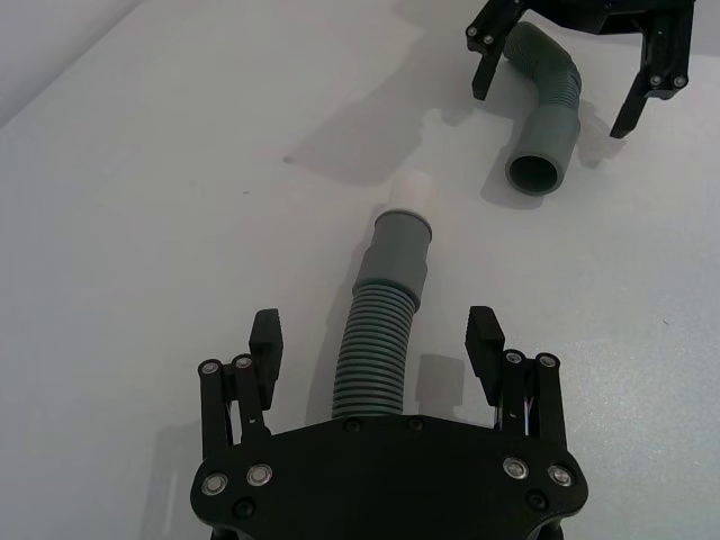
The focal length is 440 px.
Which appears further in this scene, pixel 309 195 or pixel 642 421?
pixel 309 195

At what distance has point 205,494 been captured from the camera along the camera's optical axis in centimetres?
9.8

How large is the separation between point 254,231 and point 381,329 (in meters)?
0.097

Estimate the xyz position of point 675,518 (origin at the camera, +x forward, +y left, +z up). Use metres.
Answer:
(0.154, -0.111, -0.086)

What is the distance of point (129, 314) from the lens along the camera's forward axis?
20.4 centimetres

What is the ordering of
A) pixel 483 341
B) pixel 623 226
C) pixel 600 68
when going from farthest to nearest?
pixel 600 68 > pixel 623 226 > pixel 483 341

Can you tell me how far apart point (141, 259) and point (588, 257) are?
0.224 metres

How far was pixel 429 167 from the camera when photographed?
10.09 inches

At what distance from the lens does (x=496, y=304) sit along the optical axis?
0.663ft

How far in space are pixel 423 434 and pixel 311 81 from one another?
0.260 m

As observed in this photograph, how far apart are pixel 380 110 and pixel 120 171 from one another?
160 millimetres

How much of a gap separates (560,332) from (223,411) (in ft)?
0.477

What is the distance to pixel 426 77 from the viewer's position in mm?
311

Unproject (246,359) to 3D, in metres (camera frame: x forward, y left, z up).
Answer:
(0.151, 0.038, -0.030)

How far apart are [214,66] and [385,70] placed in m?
0.119

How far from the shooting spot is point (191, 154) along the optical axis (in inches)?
10.07

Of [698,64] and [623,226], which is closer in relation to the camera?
[623,226]

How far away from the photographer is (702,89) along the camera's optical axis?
326 millimetres

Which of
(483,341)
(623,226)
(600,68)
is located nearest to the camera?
(483,341)

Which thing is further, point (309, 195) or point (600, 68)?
point (600, 68)

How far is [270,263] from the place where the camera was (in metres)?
0.219

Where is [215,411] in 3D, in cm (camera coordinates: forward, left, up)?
(13.3, 4.3, -4.2)

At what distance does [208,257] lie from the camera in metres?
0.220
